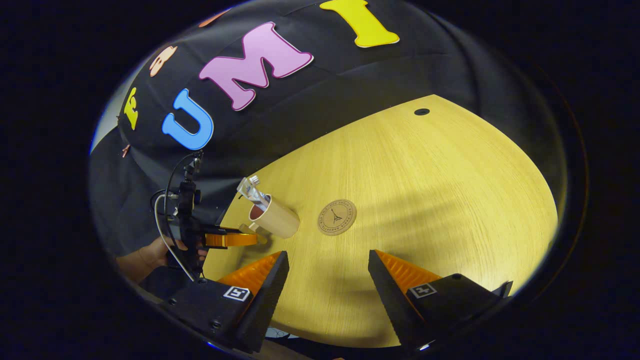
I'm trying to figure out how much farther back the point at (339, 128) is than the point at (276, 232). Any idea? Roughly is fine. ~29 cm
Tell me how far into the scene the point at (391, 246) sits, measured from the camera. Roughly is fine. ~22 cm
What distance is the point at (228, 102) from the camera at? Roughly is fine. ~48 cm
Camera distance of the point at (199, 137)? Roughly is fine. ~58 cm
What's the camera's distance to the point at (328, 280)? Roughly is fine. ~23 cm
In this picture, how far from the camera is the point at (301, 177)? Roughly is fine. ~53 cm
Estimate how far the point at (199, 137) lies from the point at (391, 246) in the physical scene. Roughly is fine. ~87 cm
